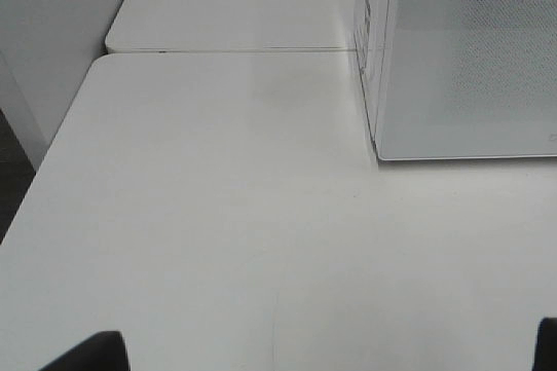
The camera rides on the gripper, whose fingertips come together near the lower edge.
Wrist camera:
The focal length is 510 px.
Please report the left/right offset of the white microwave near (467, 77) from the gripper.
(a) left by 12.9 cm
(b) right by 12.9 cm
(b)
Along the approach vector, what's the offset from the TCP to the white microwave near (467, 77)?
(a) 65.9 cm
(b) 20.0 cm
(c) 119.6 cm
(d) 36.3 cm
(d)
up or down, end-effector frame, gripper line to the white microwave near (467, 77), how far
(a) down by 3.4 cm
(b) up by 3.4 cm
(b)
